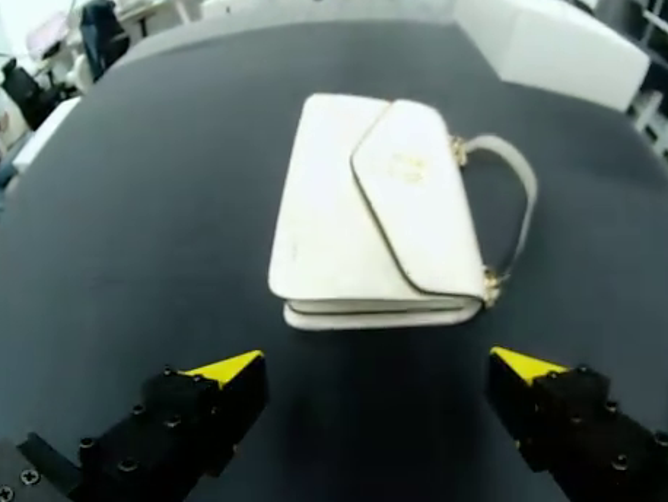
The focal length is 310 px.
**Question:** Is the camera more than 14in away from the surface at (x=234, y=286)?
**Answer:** no

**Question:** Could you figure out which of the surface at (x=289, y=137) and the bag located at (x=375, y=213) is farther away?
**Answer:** The surface at (x=289, y=137) is deeper.

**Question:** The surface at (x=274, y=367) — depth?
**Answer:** Close to 8in.

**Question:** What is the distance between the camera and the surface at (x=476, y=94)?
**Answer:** 15in from the camera.

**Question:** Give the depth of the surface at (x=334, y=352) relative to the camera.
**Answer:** Approximately 8in.

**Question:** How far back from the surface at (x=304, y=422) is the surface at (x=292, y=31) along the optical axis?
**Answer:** Close to 14in.

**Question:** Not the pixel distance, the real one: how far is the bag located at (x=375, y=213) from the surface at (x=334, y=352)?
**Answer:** About 4in, straight-line.

